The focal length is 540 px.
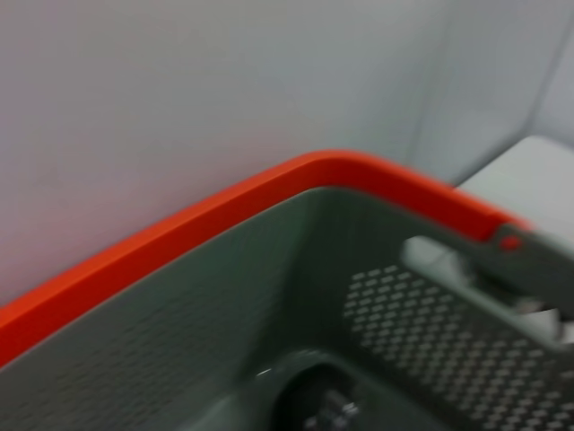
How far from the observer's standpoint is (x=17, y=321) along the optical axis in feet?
0.750

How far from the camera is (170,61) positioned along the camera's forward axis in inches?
10.14

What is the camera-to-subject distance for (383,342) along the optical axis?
40.8 cm

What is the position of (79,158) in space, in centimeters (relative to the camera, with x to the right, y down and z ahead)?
(-9.1, -2.7, 24.6)

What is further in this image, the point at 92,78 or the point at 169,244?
the point at 169,244

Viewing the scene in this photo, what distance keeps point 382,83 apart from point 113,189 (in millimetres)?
237

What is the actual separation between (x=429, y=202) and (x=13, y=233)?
0.746ft

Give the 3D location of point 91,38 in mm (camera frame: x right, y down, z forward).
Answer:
(-77, -73, 222)

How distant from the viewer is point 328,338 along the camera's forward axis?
436 mm

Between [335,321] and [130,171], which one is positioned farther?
[335,321]

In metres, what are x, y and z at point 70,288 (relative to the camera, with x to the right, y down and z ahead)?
(-0.093, 0.030, 0.243)

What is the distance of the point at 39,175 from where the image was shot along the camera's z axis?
236 mm

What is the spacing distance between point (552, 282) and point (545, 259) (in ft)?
0.047

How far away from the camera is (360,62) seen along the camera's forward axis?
1.250ft

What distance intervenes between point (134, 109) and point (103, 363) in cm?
13.2

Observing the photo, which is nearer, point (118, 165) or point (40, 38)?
point (40, 38)

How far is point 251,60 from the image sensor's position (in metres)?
0.298

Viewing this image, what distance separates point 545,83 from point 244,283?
60.8cm

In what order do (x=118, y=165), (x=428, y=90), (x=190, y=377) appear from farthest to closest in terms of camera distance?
(x=428, y=90) → (x=190, y=377) → (x=118, y=165)

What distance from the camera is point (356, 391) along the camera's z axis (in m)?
0.428

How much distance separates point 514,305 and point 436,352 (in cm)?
6.1

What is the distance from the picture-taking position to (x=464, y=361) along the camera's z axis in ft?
1.216

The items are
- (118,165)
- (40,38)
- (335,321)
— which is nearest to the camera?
(40,38)
